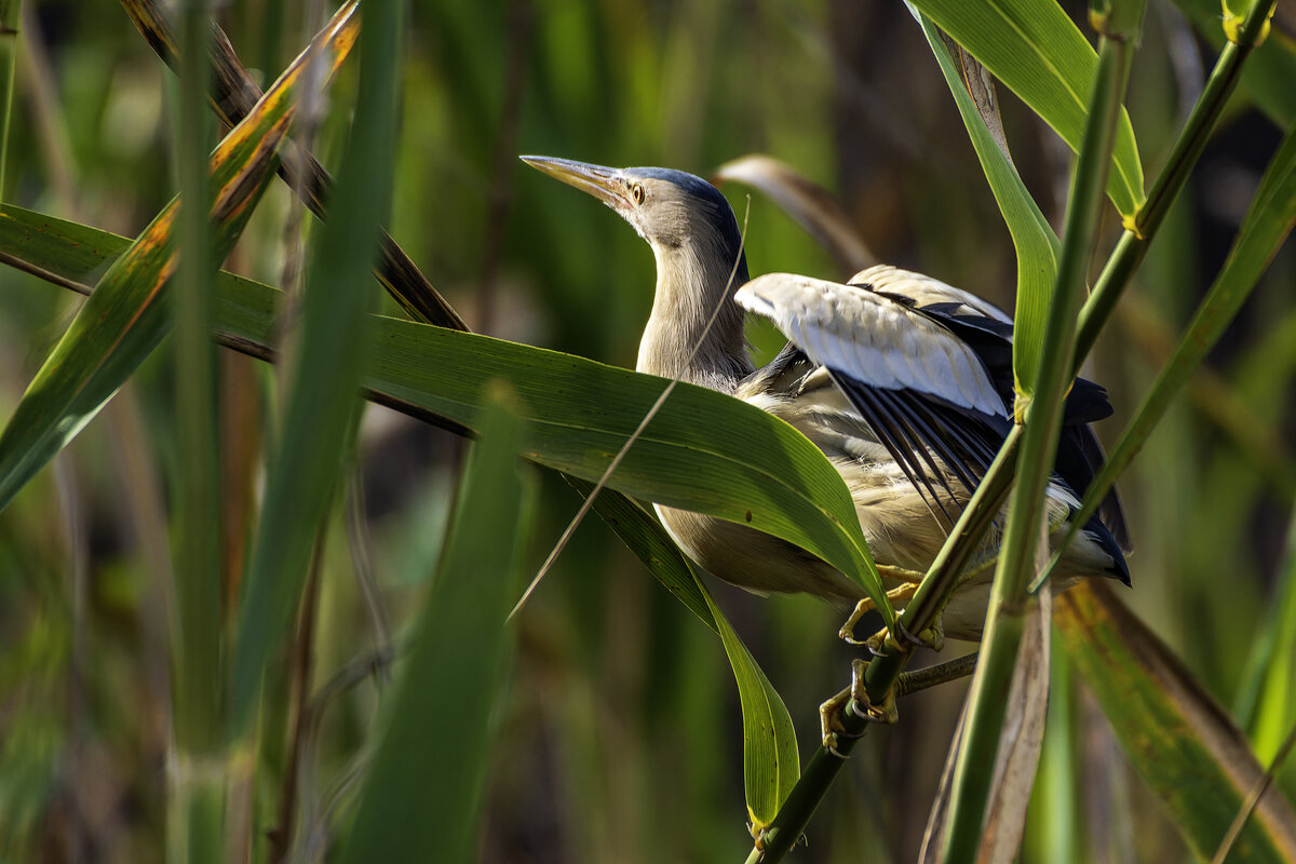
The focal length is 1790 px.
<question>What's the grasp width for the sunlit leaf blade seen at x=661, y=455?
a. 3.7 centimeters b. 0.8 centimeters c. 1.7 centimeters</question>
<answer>a</answer>
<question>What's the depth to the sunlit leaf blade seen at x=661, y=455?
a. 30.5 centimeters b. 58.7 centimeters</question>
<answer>b</answer>
